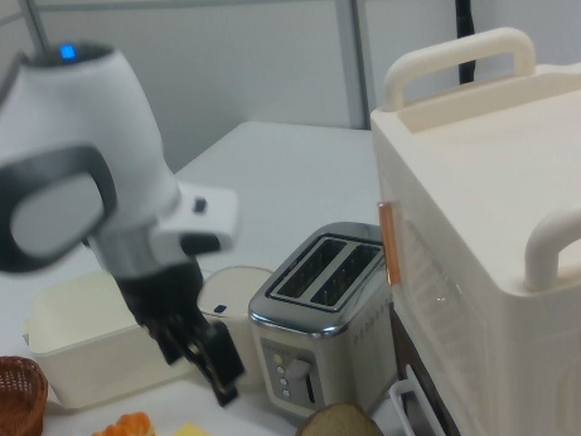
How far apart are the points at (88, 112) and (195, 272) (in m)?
0.18
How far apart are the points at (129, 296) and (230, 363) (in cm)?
11.4
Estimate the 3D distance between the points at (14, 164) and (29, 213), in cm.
3.5
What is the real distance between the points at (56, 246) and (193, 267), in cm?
15.2
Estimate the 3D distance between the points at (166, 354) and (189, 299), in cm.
13.5
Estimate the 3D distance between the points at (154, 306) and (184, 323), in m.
0.03
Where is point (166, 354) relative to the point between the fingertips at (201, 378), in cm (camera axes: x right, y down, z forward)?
-3.5, -2.1, 2.1
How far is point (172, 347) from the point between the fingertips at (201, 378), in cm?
4.7
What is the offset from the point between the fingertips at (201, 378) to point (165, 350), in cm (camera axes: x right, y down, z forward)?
-3.6, -2.6, 1.8
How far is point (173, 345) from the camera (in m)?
0.78
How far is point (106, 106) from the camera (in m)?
0.55
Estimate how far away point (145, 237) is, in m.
0.61
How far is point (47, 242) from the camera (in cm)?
53.9
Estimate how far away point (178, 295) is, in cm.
65.6
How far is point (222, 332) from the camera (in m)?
0.66
